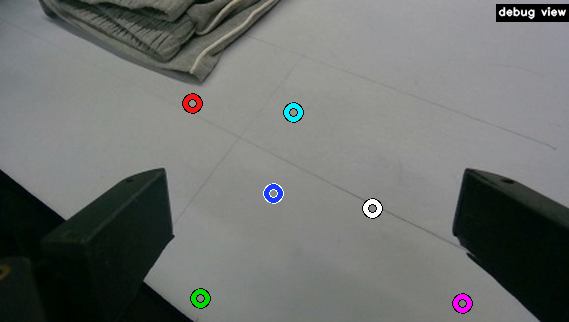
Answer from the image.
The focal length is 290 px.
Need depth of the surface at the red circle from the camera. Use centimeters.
23.1 cm
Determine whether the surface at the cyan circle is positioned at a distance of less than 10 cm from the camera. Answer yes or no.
no
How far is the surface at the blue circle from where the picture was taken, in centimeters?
19.1 cm
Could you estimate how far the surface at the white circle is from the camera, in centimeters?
18.1 cm
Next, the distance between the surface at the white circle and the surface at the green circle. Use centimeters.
11.4 cm
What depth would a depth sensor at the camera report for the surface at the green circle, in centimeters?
16.5 cm
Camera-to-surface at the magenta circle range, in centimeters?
15.3 cm
